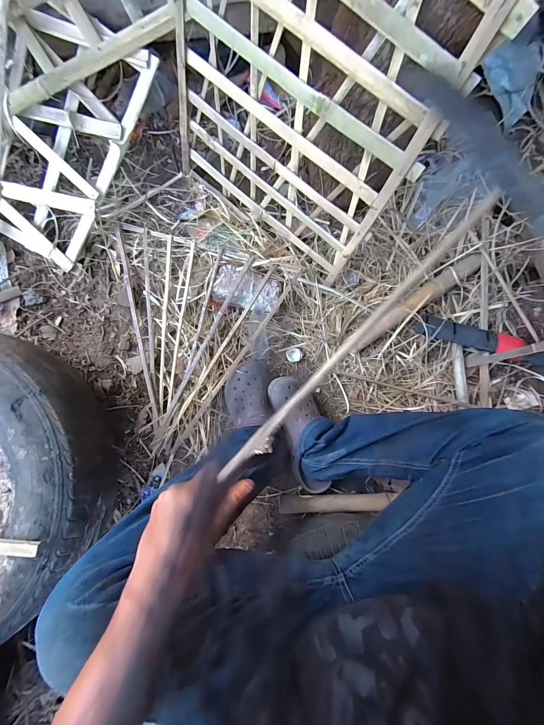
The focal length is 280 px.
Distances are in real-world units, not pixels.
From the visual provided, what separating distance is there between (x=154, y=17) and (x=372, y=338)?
0.837m

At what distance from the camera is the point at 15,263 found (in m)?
0.735

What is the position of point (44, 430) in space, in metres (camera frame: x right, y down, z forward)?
(-0.384, 0.115, 0.479)

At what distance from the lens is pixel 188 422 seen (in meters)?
0.684

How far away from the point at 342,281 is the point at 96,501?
0.724 meters

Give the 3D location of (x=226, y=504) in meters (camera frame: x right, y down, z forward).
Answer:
(-0.047, 0.147, 0.293)

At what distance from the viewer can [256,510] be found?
2.266 feet

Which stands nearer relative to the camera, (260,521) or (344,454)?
(344,454)

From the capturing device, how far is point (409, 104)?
409mm

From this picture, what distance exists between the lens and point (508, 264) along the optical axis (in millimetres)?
764

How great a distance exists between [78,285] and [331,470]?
2.540 feet

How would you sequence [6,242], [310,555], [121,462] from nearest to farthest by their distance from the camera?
1. [310,555]
2. [121,462]
3. [6,242]

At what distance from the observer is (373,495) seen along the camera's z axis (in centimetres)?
68.7

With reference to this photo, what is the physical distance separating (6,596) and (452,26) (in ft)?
3.446

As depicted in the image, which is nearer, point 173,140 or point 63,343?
point 63,343

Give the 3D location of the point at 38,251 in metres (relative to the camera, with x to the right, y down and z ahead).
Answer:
(-0.607, -0.287, 0.737)

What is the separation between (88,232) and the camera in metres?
0.717

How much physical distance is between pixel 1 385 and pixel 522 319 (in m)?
1.154

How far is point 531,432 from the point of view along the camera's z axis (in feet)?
1.283

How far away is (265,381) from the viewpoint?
671 millimetres

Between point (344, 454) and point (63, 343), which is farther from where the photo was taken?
point (63, 343)

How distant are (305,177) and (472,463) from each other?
772 mm

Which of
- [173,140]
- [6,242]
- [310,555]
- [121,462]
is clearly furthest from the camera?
[173,140]
